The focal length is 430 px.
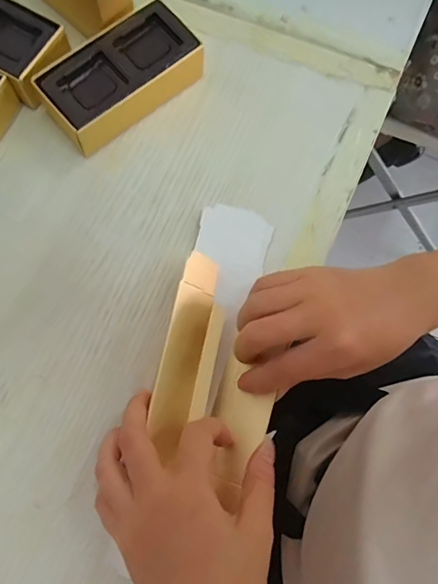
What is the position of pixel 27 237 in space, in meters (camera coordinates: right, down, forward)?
(-0.138, -0.038, 0.308)

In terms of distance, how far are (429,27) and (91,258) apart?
586 mm

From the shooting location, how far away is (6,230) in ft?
1.01

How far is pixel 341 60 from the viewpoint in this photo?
0.37 m

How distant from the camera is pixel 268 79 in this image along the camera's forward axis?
0.37m

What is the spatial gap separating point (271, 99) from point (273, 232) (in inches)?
4.54

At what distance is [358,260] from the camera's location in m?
1.12

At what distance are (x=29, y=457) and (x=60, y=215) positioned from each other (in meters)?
0.17

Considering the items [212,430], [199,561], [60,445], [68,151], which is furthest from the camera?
[68,151]

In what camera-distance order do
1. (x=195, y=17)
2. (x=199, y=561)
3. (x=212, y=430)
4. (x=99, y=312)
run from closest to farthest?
1. (x=199, y=561)
2. (x=212, y=430)
3. (x=99, y=312)
4. (x=195, y=17)

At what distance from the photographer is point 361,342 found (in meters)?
0.24

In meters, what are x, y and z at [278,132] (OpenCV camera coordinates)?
(0.044, -0.120, 0.343)

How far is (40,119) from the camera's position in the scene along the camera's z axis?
341 mm

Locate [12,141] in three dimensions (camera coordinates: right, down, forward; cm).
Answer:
(-16.0, -11.6, 33.7)

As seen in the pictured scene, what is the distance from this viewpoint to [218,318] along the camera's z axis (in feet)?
0.93

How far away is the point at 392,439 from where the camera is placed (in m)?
0.32

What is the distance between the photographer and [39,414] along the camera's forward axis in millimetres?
276

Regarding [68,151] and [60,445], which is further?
[68,151]

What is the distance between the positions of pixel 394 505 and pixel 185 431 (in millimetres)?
144

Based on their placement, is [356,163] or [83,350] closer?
[83,350]

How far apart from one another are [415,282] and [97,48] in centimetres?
27.2

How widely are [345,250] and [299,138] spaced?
0.82 meters

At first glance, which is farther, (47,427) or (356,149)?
(356,149)
